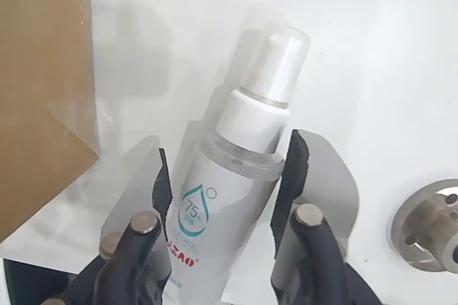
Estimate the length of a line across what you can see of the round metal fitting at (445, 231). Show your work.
Real size ≈ 4.5 cm
Opposite edges: (444, 270), (447, 180)
Size in pixels = √((447 − 444)² + (270 − 180)²) = 90 px
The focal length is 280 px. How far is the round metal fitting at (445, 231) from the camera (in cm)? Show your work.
Depth = focal length × real size / size in pixels = 280 × 4.5 / 90 = 14.0 cm
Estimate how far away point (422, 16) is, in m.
0.115
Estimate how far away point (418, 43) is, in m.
0.120
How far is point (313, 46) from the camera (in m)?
0.123
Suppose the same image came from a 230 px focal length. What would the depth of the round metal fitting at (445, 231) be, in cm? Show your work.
Depth = focal length × real size / size in pixels = 230 × 4.5 / 90 = 11.5 cm
